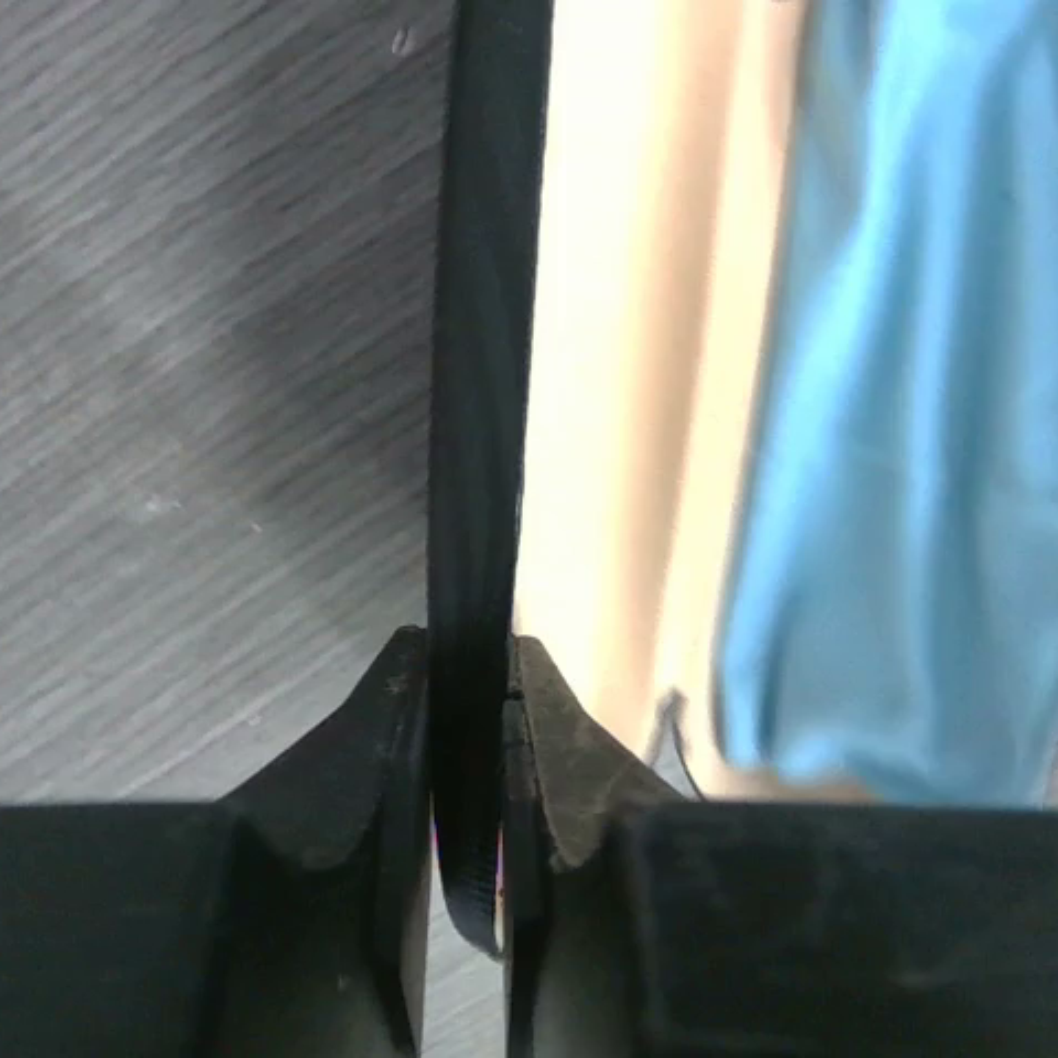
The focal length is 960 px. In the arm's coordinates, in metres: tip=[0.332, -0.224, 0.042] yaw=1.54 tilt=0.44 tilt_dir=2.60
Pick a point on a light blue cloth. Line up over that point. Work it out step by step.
Light blue cloth: pixel (1019, 126)
Where the gripper would land: (431, 565)
Error right in the image ≈ 0.095 m
Error up in the image ≈ 0.073 m
Image right, in the arm's axes = (cos(yaw), sin(yaw)) = (cos(1.54), sin(1.54)) = (0.031, 1.000)
Image up, in the arm's axes = (-sin(yaw), cos(yaw)) = (-1.000, 0.031)
Move = error right × image right + error up × image up = 0.095 × (0.031, 1.000) + 0.073 × (-1.000, 0.031) = (-0.070, 0.097) m
Target = tip + move = (0.332, -0.224) + (-0.070, 0.097) = (0.262, -0.127) m
Distance to move = √((-0.070)² + 0.097²) = 0.120 m
Lined up before moving (within 0.02 m)? 0.120 ≥ 0.02, so no
